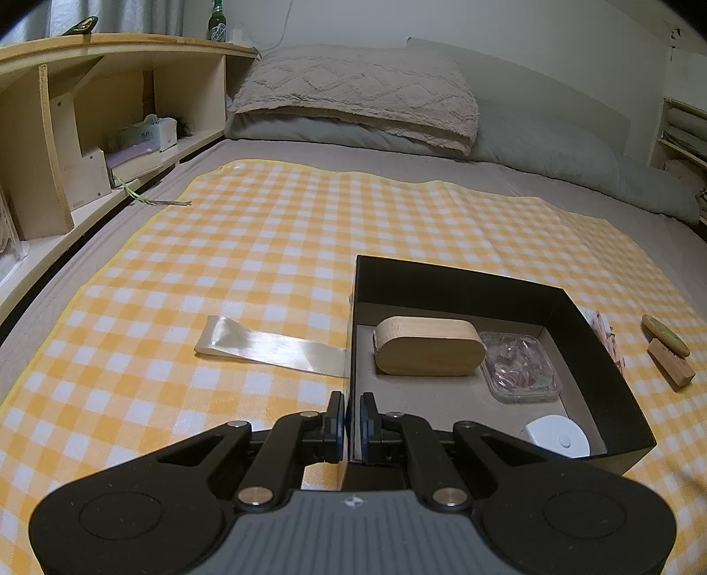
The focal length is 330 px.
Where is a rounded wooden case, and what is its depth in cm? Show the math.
Location: (427, 347)
Opposite edges: (428, 376), (430, 317)
Size in pixels = √((430 - 428)² + (376 - 317)²) = 59 px
True size ≈ 4.4 cm
Depth = focal length × true size / size in pixels = 330 × 4.4 / 59 = 24.6 cm
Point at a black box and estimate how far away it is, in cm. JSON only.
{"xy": [460, 278], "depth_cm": 25.2}
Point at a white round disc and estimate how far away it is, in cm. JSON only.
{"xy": [557, 438], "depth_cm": 18.6}
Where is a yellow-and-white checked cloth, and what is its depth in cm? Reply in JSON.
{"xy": [265, 247], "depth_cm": 35.9}
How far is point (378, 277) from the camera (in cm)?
25.4
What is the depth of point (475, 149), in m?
0.834
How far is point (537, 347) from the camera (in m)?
0.269
